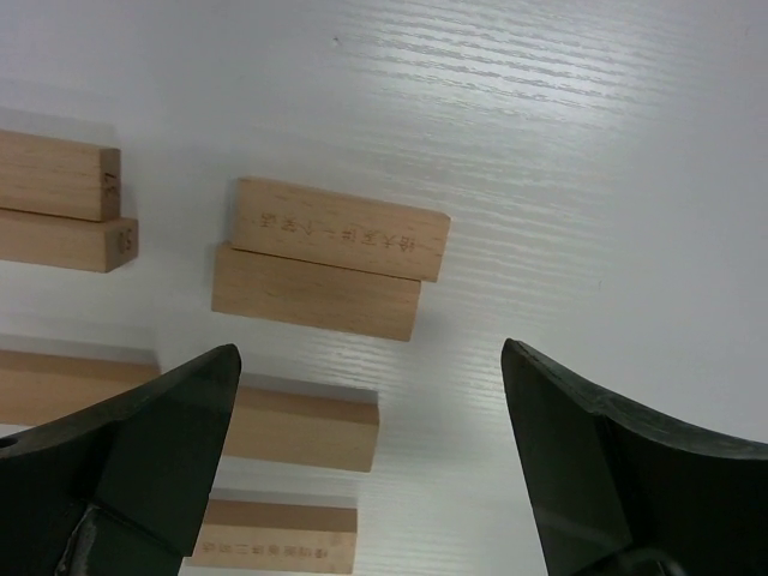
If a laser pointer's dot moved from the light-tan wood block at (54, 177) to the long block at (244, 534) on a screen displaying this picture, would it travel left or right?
right

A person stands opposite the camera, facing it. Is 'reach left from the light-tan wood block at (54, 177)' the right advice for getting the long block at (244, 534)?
yes

